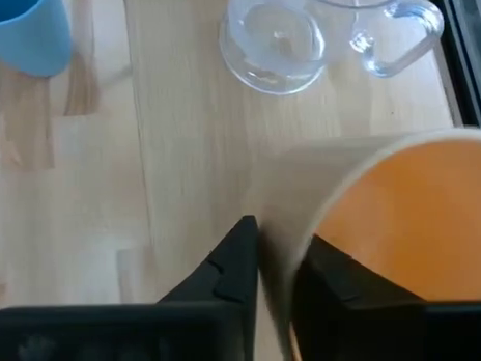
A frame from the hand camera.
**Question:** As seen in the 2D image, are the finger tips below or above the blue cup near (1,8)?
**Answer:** Below.

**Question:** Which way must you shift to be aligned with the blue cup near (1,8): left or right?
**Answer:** Left.

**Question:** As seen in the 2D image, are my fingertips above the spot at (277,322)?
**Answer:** Yes.

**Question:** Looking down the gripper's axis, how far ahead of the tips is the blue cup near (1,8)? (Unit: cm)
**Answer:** 20.6cm.

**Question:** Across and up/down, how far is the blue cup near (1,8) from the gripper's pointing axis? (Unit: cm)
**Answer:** Left by 20.8cm, up by 8.5cm.

